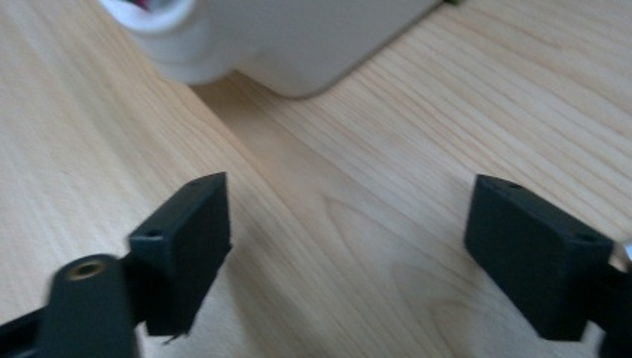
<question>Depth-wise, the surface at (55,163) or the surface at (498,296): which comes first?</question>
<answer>The surface at (498,296)</answer>
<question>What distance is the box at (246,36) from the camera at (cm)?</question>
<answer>8.9 centimetres</answer>
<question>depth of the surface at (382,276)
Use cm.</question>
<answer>10.0 centimetres</answer>
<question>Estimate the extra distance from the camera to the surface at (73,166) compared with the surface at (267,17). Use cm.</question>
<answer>3.4 centimetres</answer>
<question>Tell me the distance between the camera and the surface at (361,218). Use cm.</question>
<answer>10.9 centimetres</answer>
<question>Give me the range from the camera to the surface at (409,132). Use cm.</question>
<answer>12.6 centimetres</answer>
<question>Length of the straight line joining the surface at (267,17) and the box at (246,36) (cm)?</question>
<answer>0.8 centimetres</answer>
